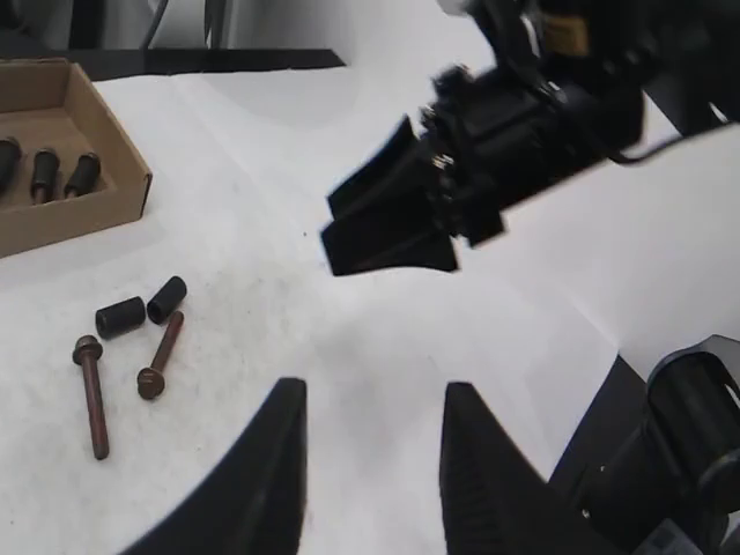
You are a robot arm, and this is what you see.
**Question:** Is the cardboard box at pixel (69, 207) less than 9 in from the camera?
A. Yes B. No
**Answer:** B

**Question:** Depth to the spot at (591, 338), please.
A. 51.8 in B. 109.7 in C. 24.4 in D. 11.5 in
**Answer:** C

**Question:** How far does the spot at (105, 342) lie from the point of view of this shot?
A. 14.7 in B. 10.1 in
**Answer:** A

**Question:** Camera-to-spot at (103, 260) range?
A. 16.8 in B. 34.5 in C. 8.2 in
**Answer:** A

